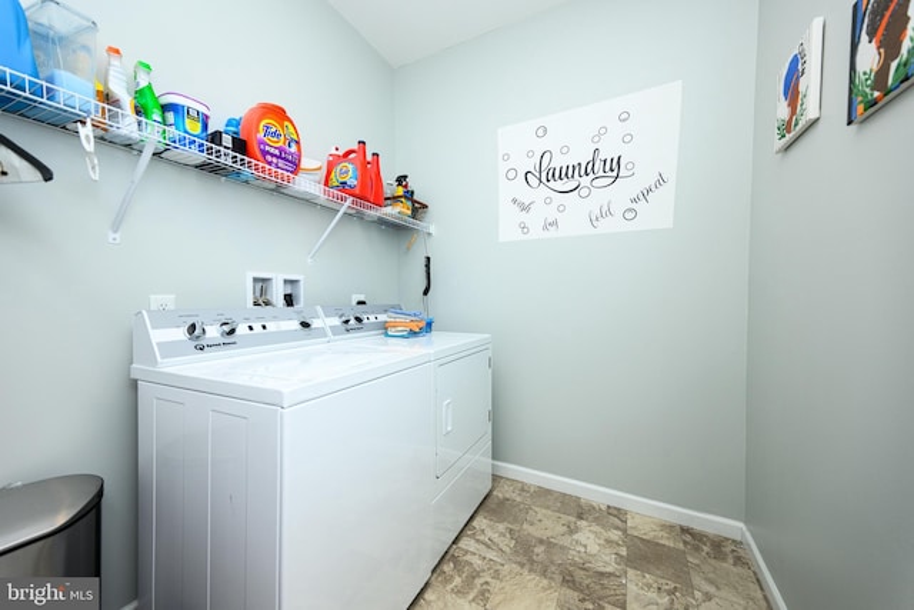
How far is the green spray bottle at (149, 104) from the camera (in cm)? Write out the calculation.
Edge pixels: (139, 60), (158, 138)
Actual span ≈ 26.7 cm
Span in the image = √((158 − 139)² + (138 − 60)²) = 80 px
Focal length ≈ 330 px
Distance from the camera = focal length × actual span / span in the image = 330 × 26.7 / 80 = 110.1 cm
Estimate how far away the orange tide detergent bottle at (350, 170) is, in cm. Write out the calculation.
Edge pixels: (361, 140), (361, 200)
Actual span ≈ 31.5 cm
Span in the image = 200 − 140 = 60 px
Distance from the camera = focal length × actual span / span in the image = 330 × 31.5 / 60 = 173.2 cm
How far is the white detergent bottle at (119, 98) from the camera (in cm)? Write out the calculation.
Edge pixels: (106, 46), (127, 139)
Actual span ≈ 29.5 cm
Span in the image = √((127 − 106)² + (139 − 46)²) = 95 px
Distance from the camera = focal length × actual span / span in the image = 330 × 29.5 / 95 = 102.5 cm
